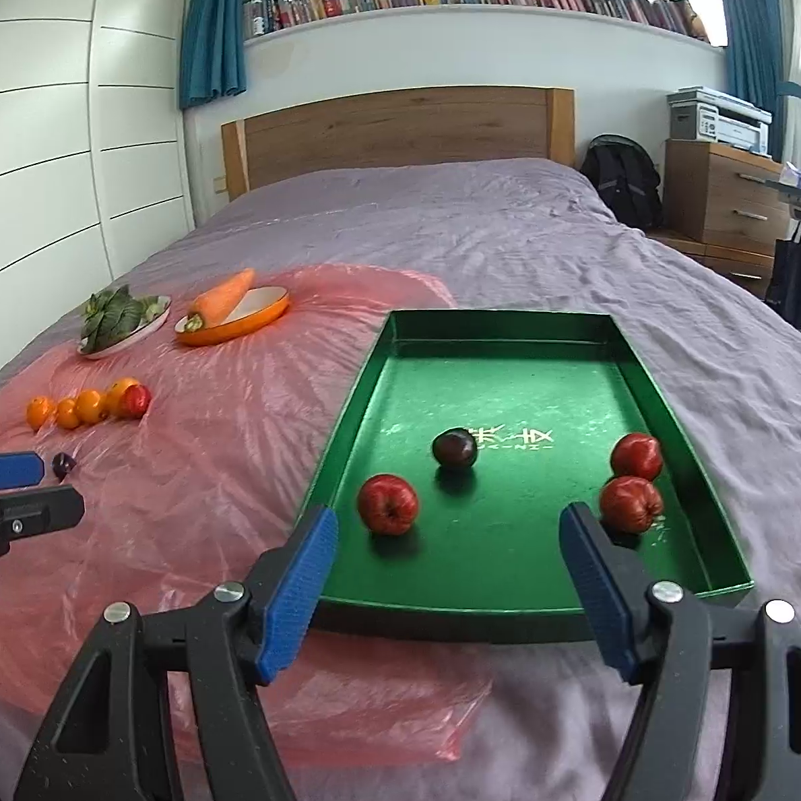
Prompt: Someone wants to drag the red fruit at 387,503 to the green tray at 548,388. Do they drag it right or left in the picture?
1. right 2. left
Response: 1

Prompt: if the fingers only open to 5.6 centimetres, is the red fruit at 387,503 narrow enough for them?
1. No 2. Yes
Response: 2

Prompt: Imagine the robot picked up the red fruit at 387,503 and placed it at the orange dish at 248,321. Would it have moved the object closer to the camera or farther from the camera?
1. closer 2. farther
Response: 2

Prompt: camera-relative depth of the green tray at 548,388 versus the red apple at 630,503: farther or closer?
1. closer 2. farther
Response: 2

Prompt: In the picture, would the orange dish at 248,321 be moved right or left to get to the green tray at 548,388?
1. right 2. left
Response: 1

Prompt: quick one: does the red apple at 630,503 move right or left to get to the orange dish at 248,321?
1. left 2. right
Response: 1

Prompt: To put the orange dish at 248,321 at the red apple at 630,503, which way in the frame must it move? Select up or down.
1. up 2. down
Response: 2

